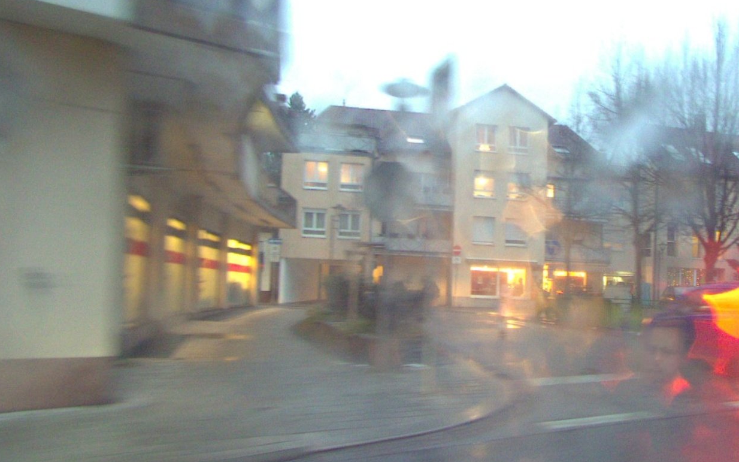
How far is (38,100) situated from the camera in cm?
640

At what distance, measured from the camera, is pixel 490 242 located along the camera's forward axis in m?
35.3

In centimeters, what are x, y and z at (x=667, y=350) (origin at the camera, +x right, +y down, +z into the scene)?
(574, 220, 1070)

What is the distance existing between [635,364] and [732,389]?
2.14 meters

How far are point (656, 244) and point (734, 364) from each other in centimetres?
3088

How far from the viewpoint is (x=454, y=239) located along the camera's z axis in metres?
34.8

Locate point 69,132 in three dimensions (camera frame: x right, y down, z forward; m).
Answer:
(-3.04, -0.95, 6.49)

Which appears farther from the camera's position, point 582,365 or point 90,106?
point 582,365

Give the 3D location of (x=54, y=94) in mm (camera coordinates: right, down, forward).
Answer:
(-3152, -1308, 6457)

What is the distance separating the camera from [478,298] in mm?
34940

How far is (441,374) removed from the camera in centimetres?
821

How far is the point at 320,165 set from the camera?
1410 inches

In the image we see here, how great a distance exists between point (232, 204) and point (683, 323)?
14.9 metres

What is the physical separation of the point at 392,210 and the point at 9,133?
4.85 m

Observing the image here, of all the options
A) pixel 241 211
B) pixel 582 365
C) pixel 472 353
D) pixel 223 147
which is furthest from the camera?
pixel 241 211

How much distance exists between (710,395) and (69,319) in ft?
24.8

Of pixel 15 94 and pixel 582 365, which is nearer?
pixel 15 94

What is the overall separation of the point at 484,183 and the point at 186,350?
34.7m

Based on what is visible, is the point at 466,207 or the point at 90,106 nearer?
the point at 90,106

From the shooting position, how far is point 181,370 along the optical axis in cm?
815

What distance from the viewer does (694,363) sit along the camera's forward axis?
30.8ft

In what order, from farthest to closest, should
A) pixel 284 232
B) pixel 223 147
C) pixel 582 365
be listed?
pixel 284 232
pixel 223 147
pixel 582 365

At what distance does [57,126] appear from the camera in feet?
21.2
